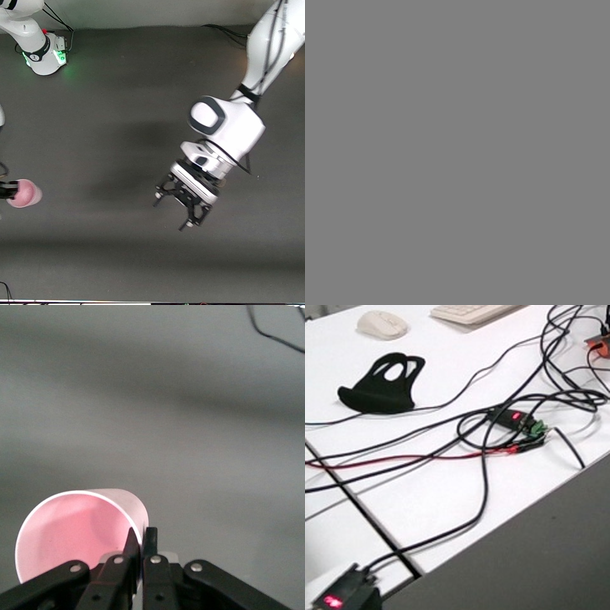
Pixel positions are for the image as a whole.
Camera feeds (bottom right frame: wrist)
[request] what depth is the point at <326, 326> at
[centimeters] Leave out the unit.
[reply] 103.6
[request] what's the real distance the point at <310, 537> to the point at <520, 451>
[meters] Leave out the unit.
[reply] 0.279
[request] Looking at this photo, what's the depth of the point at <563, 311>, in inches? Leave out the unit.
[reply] 39.0
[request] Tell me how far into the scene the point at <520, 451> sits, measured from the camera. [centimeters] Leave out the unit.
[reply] 66.7
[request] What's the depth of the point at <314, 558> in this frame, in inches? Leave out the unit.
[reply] 22.6
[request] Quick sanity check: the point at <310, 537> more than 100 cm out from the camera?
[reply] no
